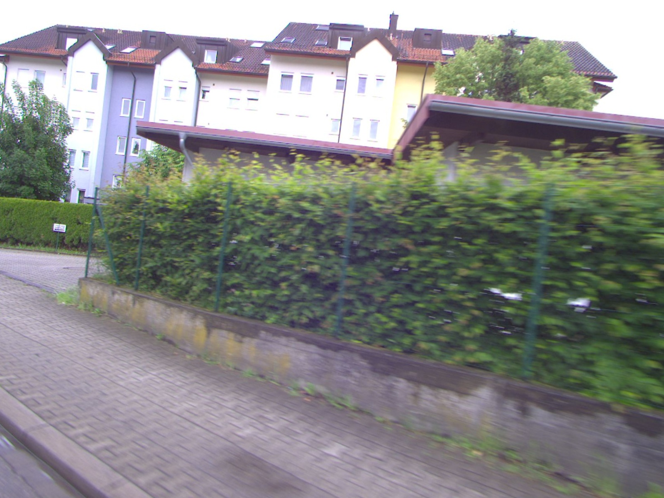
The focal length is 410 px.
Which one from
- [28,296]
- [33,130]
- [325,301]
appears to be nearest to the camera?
[325,301]

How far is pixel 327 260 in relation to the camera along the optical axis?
4600 millimetres

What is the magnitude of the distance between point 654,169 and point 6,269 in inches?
531

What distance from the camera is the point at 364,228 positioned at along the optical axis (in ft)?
14.4

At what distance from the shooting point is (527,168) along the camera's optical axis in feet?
12.6

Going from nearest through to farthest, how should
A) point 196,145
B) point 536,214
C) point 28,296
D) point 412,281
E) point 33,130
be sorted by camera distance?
point 536,214
point 412,281
point 28,296
point 196,145
point 33,130

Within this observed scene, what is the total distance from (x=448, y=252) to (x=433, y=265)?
18cm

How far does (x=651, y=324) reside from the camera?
3194 mm

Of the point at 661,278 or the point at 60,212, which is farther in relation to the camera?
the point at 60,212

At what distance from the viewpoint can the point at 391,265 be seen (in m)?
4.31

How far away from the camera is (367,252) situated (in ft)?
14.6

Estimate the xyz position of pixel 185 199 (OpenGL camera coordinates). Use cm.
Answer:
(-208, 68, -576)

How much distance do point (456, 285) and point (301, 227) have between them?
1871 millimetres

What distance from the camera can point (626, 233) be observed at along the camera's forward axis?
3278 millimetres

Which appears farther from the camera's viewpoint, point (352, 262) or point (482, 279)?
point (352, 262)

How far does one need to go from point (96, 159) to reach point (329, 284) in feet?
103

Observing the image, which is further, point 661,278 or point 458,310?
point 458,310

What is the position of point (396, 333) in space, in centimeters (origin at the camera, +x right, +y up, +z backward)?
(65, -82, -415)

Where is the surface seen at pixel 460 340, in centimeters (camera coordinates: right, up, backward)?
(120, -83, -387)

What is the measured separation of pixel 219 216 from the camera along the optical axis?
5533 millimetres

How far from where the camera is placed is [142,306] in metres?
5.79

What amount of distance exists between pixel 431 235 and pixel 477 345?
1.09 metres

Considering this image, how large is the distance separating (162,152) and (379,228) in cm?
2170
